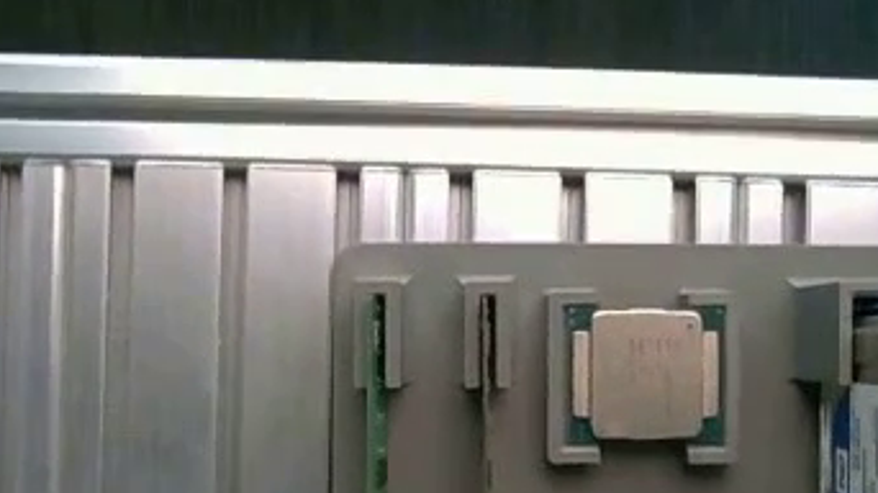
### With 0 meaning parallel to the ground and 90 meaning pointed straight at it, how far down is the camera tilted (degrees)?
85°

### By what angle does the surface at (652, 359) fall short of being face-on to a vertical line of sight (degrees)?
1°

